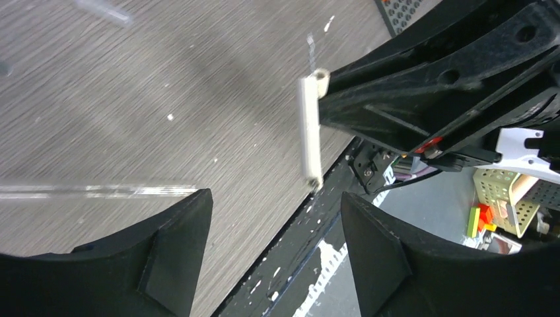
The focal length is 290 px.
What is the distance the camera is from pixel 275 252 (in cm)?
36.3

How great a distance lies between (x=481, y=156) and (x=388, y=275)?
329mm

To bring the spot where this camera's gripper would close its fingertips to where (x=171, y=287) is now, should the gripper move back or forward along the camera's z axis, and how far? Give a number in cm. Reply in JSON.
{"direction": "back", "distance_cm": 5.6}

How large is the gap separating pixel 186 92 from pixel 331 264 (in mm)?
317

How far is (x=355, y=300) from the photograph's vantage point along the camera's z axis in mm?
478

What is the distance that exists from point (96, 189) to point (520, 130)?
451mm

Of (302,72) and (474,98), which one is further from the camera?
(302,72)

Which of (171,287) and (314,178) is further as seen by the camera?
(314,178)

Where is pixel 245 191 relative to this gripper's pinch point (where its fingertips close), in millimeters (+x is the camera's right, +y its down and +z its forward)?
(-36, 19, 176)

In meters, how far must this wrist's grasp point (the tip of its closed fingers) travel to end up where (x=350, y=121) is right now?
0.07

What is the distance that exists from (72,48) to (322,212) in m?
0.33

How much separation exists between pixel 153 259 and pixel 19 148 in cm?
20.4

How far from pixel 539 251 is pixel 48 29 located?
28.7cm

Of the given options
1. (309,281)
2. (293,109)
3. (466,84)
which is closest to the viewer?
(466,84)

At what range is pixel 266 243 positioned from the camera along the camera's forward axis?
35.2 centimetres

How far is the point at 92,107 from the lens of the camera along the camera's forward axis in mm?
229

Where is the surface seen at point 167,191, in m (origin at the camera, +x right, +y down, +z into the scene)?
(-0.108, 0.031, 0.274)

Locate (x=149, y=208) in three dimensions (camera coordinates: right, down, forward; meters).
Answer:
(-0.122, 0.046, 0.266)

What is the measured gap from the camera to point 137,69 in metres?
0.24

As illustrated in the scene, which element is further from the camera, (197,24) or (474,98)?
(197,24)

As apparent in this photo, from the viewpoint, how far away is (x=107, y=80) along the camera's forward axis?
0.764 ft

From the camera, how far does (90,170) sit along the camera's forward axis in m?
0.23

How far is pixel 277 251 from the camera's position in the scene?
0.36 m

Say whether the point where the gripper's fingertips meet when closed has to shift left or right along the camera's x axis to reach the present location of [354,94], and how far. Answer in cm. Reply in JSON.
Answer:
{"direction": "right", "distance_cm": 4.6}

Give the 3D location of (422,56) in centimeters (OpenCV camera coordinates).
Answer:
(8.3, -6.0, 16.4)

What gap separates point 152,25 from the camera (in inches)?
9.71

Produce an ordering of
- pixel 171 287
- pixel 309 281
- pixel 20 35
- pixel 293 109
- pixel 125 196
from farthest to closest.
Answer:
pixel 309 281
pixel 293 109
pixel 125 196
pixel 20 35
pixel 171 287
